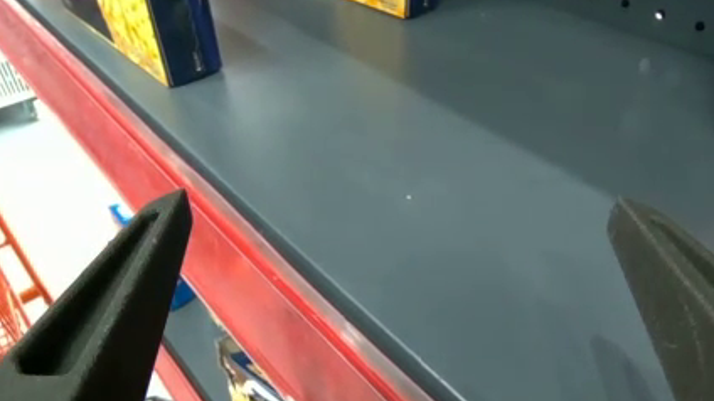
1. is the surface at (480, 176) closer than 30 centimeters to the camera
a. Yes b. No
a. Yes
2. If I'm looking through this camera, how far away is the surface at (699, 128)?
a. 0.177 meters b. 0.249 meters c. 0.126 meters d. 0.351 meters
b. 0.249 meters
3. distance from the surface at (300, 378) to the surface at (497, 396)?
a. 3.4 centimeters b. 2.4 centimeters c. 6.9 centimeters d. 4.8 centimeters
c. 6.9 centimeters
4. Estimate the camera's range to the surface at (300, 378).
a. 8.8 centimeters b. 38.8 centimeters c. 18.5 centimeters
c. 18.5 centimeters
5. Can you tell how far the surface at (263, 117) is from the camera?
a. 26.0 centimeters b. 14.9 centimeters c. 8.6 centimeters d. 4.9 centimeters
a. 26.0 centimeters
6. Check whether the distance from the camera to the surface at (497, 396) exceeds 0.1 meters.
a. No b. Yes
b. Yes
